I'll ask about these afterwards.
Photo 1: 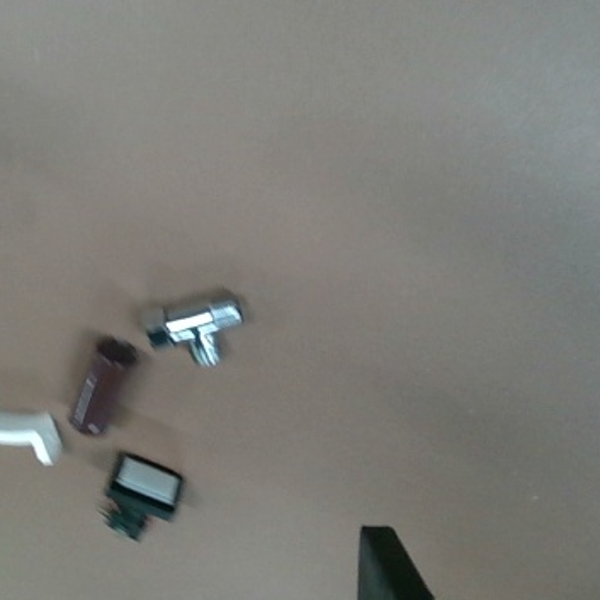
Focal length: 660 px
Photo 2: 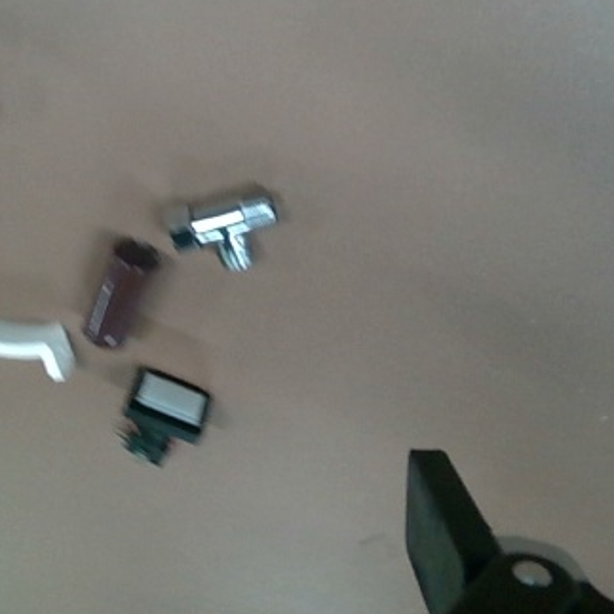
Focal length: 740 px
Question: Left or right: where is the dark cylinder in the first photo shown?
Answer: left

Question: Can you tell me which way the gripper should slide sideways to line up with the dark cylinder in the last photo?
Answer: left

